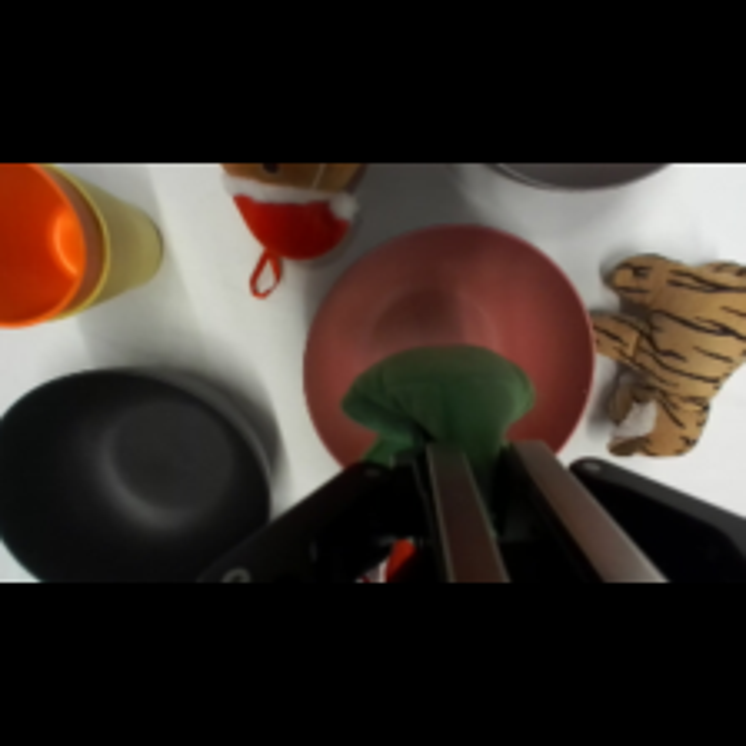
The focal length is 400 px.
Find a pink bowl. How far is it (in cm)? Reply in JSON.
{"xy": [451, 274], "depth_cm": 27.1}
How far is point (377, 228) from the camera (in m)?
0.275
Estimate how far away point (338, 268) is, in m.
0.281
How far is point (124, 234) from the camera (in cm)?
21.8
